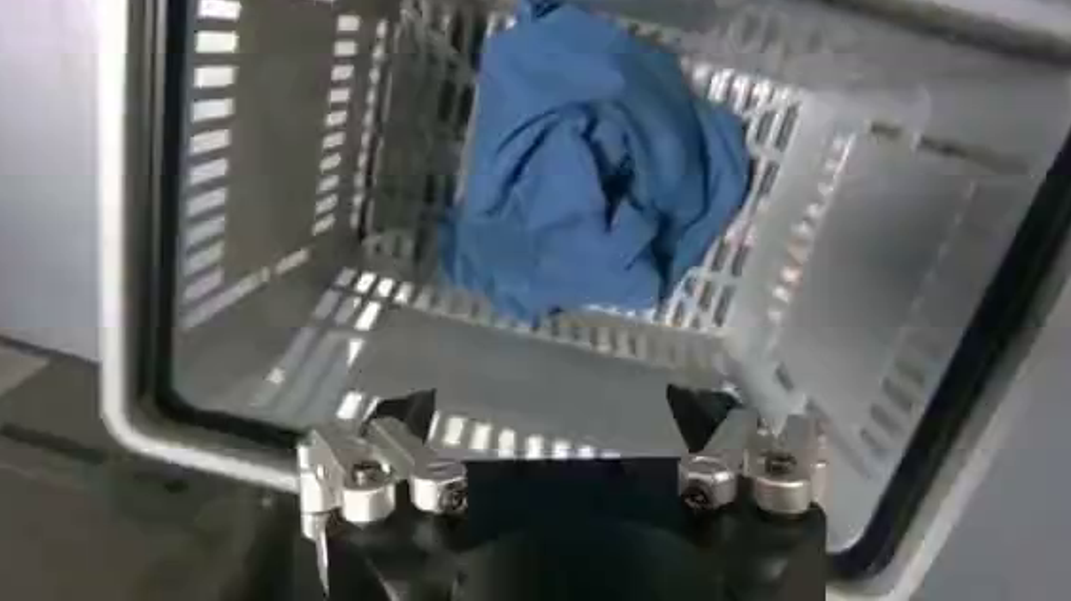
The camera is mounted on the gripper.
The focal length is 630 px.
proximity winner the grey slotted basket vs the crumpled blue cloth:
grey slotted basket
object width the crumpled blue cloth (cm):
18.7
